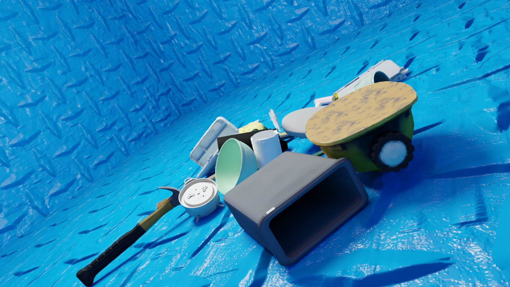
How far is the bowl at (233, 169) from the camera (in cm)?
98.1
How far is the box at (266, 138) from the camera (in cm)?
98.7
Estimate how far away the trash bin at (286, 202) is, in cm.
68.5
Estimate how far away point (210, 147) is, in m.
1.166
